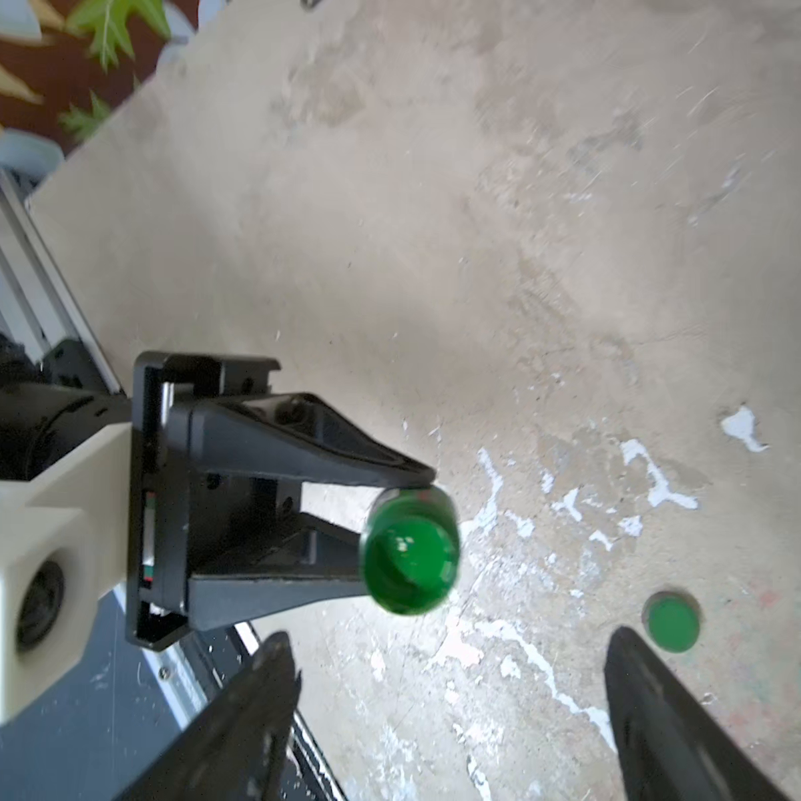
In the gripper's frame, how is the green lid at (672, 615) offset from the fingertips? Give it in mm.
Move the gripper 146 mm right, 165 mm down and 146 mm forward.
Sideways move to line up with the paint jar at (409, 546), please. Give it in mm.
It's 13 mm left.
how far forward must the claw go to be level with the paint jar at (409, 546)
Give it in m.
Roughly 0.042 m ahead of the tips.
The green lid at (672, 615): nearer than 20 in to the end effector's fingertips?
Yes
